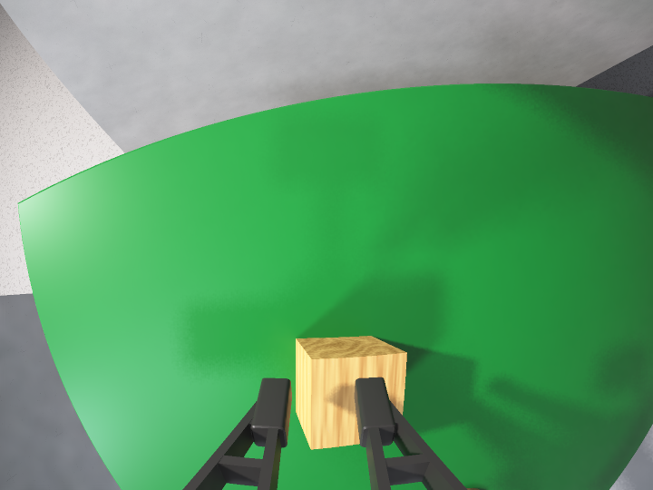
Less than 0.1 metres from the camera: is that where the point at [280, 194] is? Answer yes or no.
no
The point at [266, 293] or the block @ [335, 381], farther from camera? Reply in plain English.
The point at [266, 293] is deeper.
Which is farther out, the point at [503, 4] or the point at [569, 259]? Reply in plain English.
My answer is the point at [503, 4].
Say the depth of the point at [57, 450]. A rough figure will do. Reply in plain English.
About 0.31 metres.
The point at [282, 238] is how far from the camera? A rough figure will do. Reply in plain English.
Estimated at 0.17 metres.
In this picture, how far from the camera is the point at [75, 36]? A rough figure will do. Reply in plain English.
It's about 0.18 metres away.
